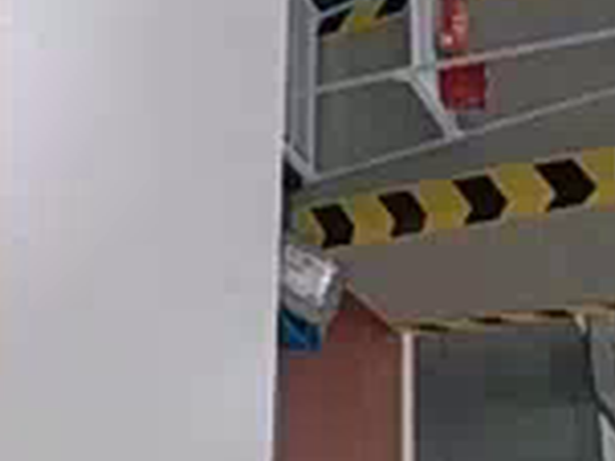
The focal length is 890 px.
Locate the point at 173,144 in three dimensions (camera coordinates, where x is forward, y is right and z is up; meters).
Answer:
(0.418, -0.065, 0.040)

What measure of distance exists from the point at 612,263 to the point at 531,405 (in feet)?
7.748

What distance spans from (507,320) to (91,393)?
105.14 inches

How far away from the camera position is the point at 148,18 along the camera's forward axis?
1.376 feet

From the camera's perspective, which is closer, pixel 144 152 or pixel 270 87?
pixel 144 152

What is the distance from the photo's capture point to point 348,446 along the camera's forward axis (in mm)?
2597

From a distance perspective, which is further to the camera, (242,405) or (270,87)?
(270,87)

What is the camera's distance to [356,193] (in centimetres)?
236.9

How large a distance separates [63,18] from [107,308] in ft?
0.395

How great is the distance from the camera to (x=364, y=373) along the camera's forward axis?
9.183 ft

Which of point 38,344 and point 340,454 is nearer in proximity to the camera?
point 38,344

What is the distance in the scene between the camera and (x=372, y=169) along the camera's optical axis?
7.797 feet

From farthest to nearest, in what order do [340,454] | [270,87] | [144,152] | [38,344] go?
[340,454]
[270,87]
[144,152]
[38,344]

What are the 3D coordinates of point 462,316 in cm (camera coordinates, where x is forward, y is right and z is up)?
(289.8, 45.9, -27.0)

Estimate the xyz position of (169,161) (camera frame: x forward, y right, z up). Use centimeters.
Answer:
(41.2, -6.6, 3.2)

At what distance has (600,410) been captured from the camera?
649.9 centimetres

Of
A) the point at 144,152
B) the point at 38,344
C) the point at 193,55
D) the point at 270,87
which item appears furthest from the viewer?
the point at 270,87

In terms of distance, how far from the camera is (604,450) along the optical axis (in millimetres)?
6462

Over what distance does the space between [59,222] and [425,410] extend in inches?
119.29

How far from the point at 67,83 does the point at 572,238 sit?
84.93 inches

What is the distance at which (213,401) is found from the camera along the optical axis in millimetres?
412

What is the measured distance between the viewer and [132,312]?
364 mm

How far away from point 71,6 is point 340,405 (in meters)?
2.310
